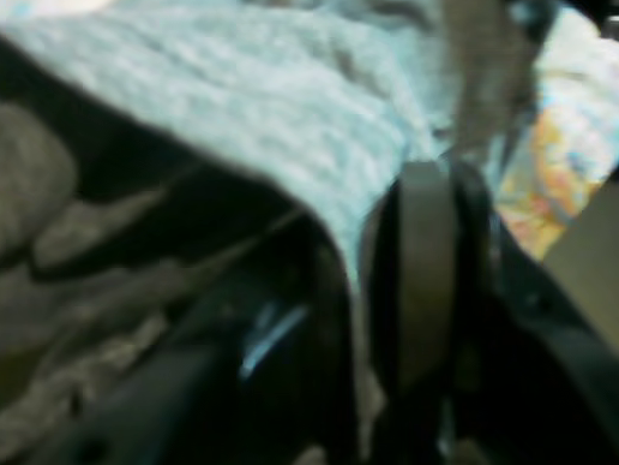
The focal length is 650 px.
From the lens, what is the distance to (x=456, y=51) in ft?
1.168

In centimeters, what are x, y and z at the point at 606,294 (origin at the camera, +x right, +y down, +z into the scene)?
(67.1, 14.1, 139.5)

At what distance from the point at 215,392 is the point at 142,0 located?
23.6 cm

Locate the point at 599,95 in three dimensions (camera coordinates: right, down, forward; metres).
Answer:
(0.193, -0.091, 0.413)

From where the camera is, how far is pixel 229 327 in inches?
3.23

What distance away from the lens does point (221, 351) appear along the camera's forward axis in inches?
3.08

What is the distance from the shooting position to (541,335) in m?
0.075

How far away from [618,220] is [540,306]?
1.544 meters

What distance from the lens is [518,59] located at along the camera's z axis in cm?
38.0

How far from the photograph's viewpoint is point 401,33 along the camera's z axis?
13.36 inches

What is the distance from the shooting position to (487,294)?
8.7cm

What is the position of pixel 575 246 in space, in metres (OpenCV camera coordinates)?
(0.589, 0.032, 1.380)

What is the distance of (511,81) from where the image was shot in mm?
376

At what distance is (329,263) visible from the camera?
9.5 centimetres

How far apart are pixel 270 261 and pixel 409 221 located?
0.069 ft
